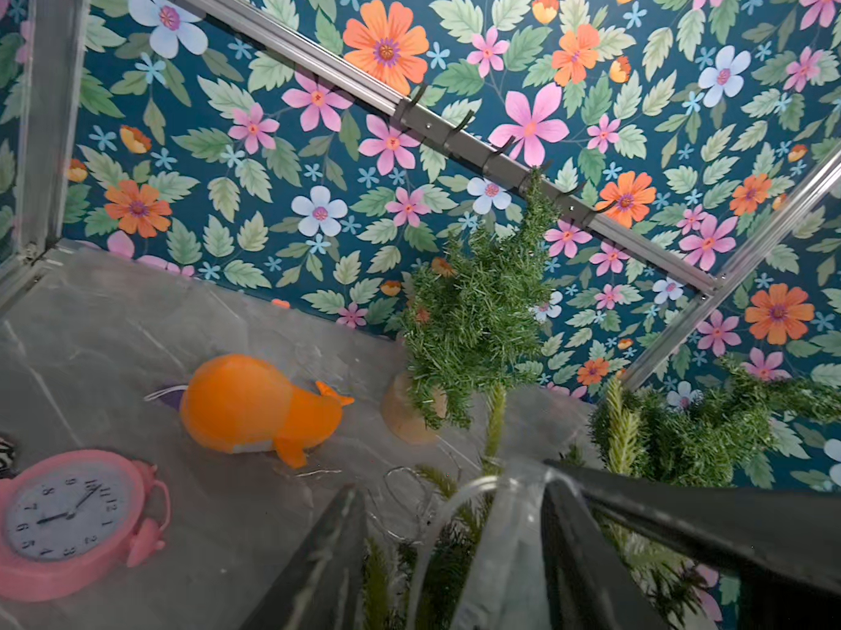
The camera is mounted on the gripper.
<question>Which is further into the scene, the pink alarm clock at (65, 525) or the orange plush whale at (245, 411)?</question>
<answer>orange plush whale</answer>
